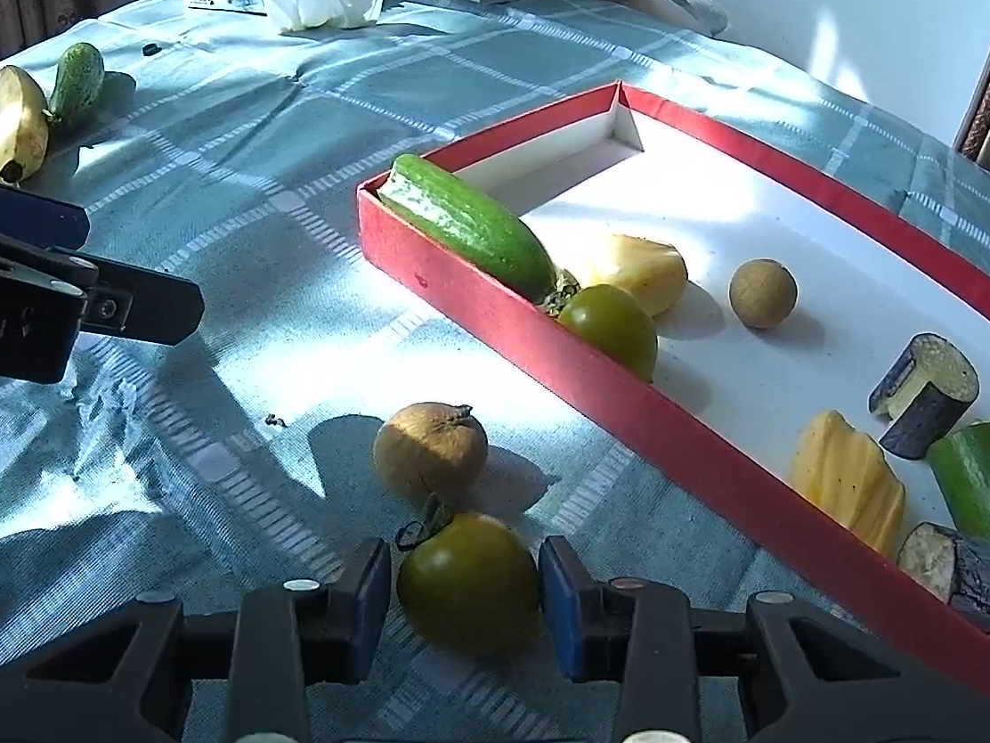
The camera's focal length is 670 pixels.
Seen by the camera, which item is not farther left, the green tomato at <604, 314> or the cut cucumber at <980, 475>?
the cut cucumber
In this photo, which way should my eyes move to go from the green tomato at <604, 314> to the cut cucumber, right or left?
right
